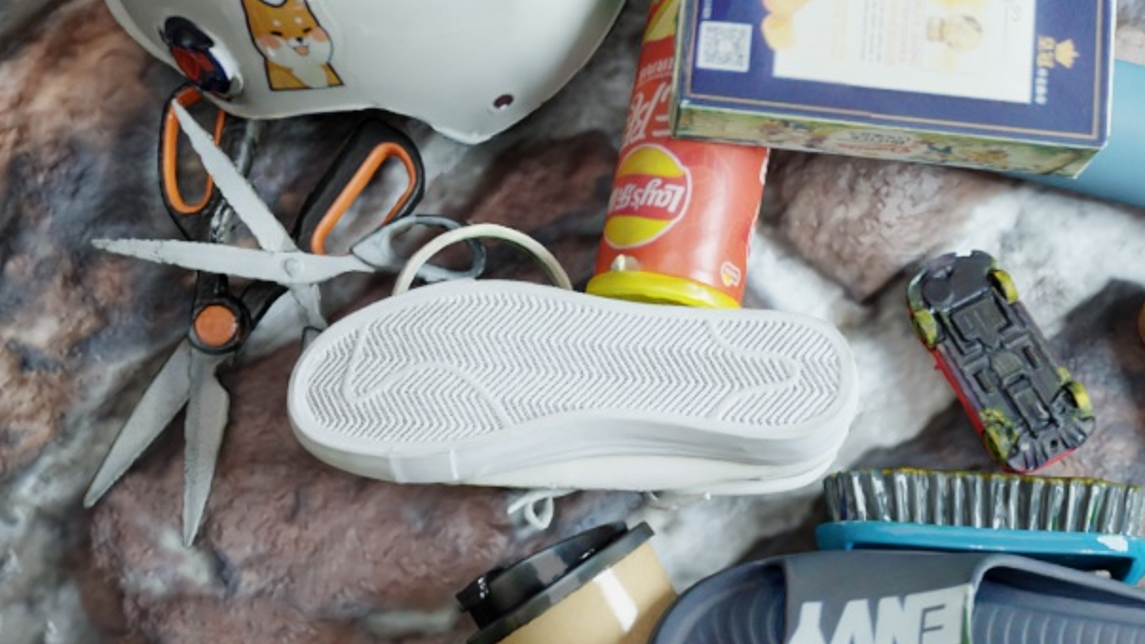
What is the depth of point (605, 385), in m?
0.72
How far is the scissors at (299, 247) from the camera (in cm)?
78.2
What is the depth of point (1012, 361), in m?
0.77
